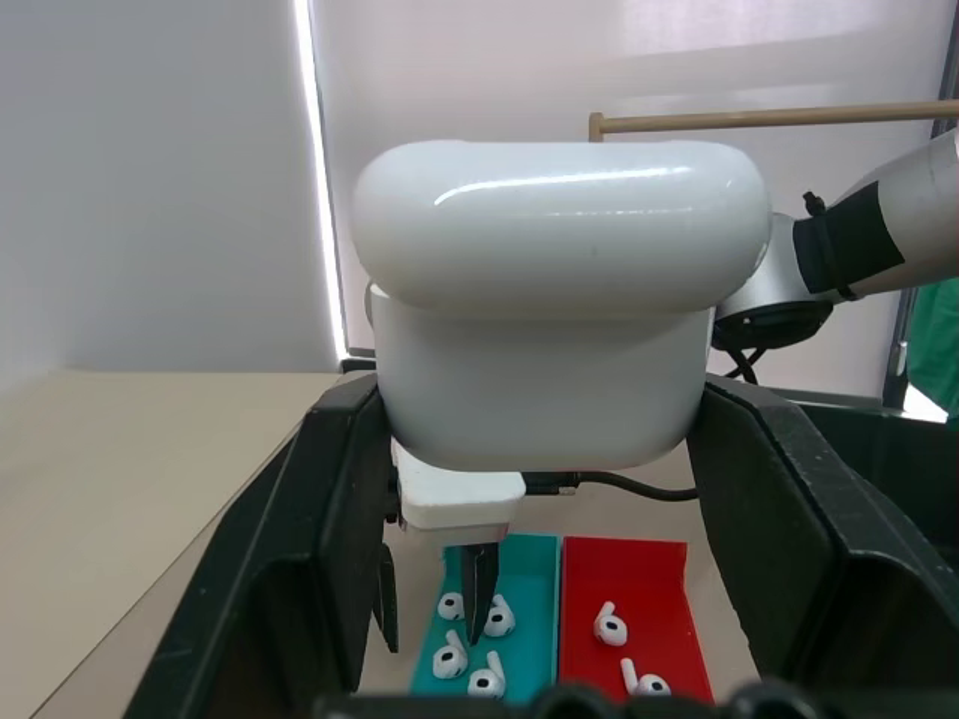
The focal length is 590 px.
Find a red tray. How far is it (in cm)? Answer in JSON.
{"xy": [634, 575], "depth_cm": 34.5}
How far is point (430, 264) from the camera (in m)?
0.070
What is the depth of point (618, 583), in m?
0.346
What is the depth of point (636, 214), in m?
0.068
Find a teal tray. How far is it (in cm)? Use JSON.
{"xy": [528, 584], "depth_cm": 34.7}
